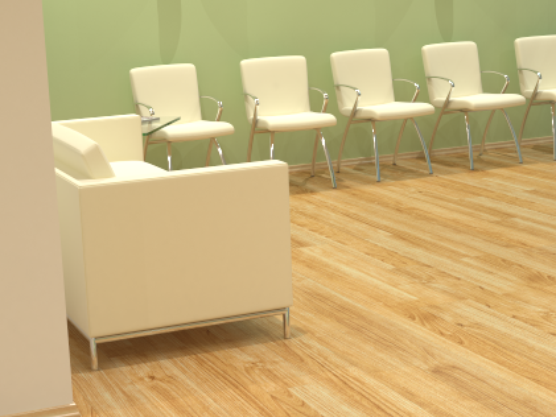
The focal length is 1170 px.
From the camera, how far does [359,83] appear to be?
8.70m

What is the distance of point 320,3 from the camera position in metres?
8.69

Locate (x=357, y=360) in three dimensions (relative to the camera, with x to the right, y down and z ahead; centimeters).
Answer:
(31, 59, 458)

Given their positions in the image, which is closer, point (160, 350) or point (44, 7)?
point (160, 350)

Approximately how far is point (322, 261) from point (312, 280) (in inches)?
14.5

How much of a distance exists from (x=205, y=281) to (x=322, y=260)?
62.1 inches

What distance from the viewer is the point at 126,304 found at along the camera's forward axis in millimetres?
4540

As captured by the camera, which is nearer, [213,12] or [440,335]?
[440,335]

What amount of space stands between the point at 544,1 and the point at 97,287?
19.9ft

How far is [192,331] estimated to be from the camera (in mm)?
5005

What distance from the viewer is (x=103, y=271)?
4.48 meters

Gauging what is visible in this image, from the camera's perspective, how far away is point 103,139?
6.42 m

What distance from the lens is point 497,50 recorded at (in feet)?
30.8

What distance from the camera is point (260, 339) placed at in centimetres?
487

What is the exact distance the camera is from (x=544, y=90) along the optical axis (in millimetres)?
9078

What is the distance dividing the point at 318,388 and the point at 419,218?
9.63 feet

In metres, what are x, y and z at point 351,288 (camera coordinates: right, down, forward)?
(0.35, 0.38, 5.61)

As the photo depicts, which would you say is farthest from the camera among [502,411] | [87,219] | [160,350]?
[160,350]

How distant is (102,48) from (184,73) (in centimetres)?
59

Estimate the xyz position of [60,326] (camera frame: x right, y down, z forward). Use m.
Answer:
(-0.75, 0.41, 4.00)

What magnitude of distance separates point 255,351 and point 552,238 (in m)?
2.39

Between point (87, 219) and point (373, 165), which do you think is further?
point (373, 165)

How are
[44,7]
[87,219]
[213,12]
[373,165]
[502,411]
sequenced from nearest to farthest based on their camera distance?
[502,411], [87,219], [44,7], [213,12], [373,165]
